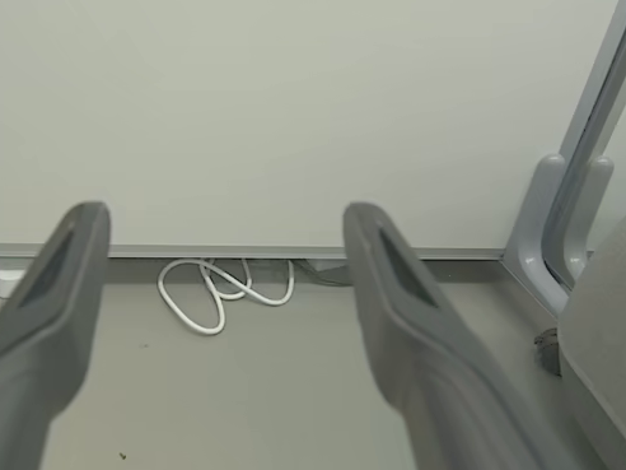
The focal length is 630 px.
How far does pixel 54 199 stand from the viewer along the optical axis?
2.475 feet

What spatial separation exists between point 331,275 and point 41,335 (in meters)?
0.893

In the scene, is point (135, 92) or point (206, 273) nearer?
point (135, 92)

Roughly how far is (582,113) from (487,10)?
226mm

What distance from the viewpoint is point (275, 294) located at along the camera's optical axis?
0.916 m

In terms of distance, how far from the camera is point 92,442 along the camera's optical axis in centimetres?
65.5

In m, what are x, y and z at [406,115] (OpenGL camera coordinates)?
(0.121, 0.156, -0.810)

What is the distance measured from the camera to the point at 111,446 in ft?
2.155

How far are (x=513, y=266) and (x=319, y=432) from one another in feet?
1.387

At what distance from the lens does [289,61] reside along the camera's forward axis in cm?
72.9

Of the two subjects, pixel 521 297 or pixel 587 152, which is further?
pixel 521 297

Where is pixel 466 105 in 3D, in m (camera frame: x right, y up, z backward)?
(0.201, 0.171, -0.825)

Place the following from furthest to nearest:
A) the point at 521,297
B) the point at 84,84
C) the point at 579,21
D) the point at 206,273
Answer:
the point at 521,297, the point at 206,273, the point at 579,21, the point at 84,84

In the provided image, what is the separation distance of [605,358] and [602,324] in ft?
0.113

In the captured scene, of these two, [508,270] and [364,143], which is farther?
[508,270]

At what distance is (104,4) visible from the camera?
0.638 meters

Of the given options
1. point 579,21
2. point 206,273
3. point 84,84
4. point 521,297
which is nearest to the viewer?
point 84,84

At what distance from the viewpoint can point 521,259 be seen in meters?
0.979

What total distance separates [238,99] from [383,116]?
192mm

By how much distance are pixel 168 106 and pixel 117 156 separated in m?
0.092

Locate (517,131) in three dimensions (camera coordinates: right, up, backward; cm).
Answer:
(27.8, 14.2, -86.9)

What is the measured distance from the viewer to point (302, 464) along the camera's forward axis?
0.689 metres

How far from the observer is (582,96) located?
861mm
